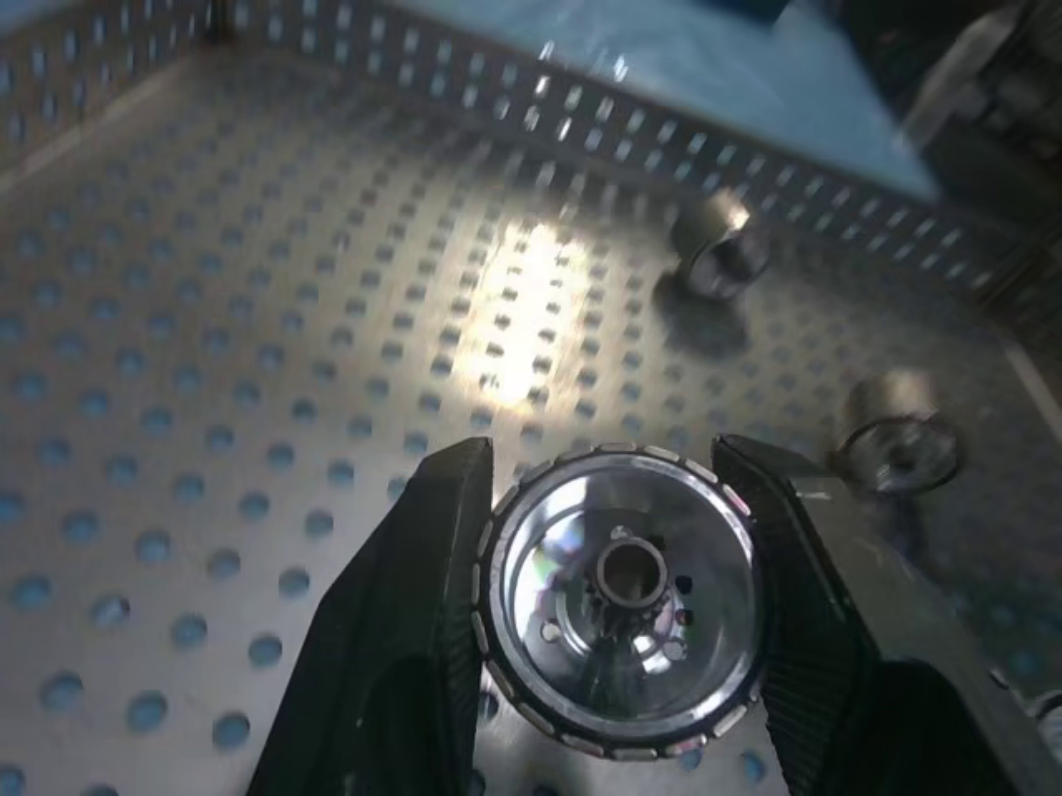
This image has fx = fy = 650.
Question: What's the depth to the ribbed metal roller located at 621,609?
Answer: 0.080 m

Question: Does the ribbed metal roller located at 621,609 fit in 0.074 m of space side to side? (yes/no)
Answer: yes

